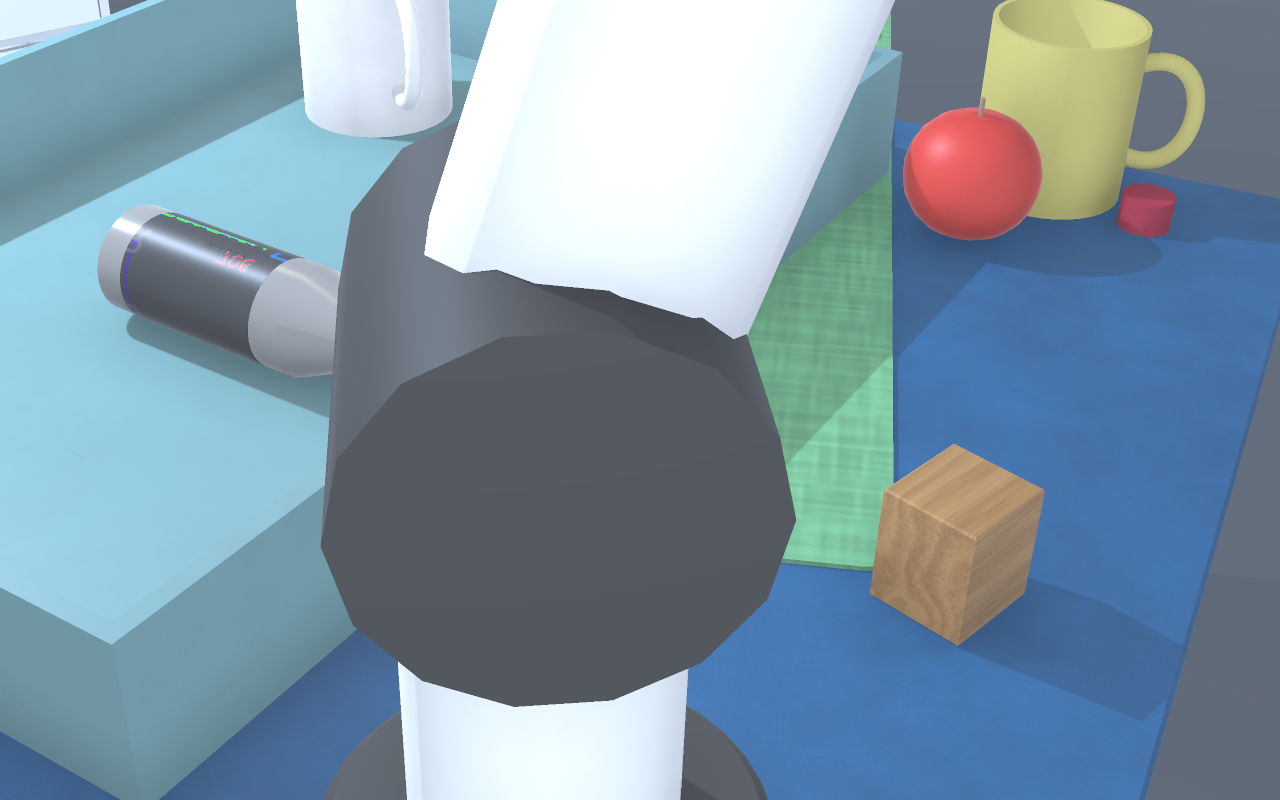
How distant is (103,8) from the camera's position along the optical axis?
2.306 metres

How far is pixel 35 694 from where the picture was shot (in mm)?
569

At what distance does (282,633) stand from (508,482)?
0.253 m

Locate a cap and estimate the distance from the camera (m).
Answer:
[1146,210], 0.935 m

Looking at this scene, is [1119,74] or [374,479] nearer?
[374,479]

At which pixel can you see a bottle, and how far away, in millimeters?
[222, 289], 769 millimeters

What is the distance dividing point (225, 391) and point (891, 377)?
0.314m

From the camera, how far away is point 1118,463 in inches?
29.85

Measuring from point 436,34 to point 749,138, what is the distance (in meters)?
0.674

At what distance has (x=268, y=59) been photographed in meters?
1.085

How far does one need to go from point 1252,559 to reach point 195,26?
4.402 ft

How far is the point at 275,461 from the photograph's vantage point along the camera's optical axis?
732 mm

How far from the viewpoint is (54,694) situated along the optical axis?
0.562 meters

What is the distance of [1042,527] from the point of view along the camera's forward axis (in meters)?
0.717

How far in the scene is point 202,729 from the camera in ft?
1.906

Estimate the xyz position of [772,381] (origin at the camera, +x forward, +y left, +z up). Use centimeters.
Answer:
(80.3, -6.3, 0.9)

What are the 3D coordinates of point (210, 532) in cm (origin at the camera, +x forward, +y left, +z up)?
(68.9, 17.6, -5.4)

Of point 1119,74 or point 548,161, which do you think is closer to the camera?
point 548,161

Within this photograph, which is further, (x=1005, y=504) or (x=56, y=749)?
(x=1005, y=504)
